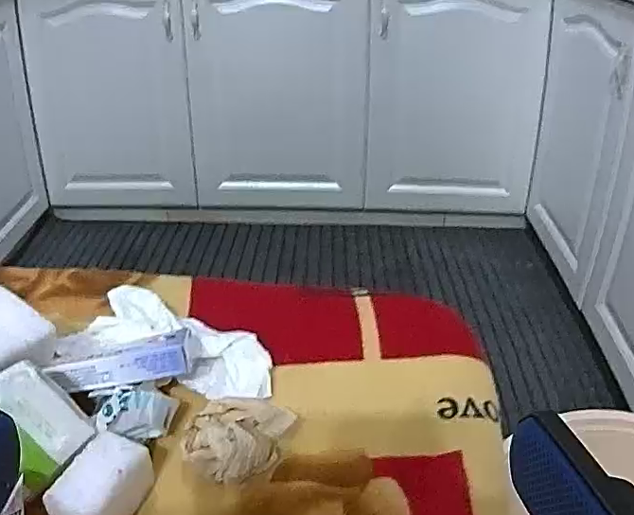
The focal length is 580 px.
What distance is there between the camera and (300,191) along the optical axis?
157.7 centimetres

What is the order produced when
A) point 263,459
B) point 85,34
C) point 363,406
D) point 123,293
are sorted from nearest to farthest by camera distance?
point 263,459 → point 363,406 → point 123,293 → point 85,34

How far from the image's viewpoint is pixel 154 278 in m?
0.47

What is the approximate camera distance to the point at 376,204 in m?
1.59

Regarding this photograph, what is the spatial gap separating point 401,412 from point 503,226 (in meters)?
1.38

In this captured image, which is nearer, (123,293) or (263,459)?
(263,459)

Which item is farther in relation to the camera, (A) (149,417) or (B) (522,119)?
(B) (522,119)

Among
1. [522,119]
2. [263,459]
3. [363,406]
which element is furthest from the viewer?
[522,119]

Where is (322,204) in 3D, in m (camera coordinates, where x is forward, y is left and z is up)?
(1.597, -0.015, 0.143)

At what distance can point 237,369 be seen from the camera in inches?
14.26

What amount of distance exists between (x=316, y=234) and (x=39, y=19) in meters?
0.95

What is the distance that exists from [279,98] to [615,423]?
1201 mm

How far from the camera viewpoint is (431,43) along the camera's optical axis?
135.7 centimetres

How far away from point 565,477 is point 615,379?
117.0cm

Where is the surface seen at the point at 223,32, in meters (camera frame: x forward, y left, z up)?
(1.351, 0.221, 0.553)

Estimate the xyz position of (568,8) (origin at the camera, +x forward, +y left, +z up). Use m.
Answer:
(1.192, -0.601, 0.574)

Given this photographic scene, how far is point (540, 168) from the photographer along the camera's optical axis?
147.6 centimetres

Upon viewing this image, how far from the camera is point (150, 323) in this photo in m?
0.39

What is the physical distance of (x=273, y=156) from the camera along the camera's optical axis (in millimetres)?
1530

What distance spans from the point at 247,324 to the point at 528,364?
88.6 cm

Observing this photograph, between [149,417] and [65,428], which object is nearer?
[65,428]

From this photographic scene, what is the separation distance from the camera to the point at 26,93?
55.42 inches

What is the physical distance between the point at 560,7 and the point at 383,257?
0.78 m
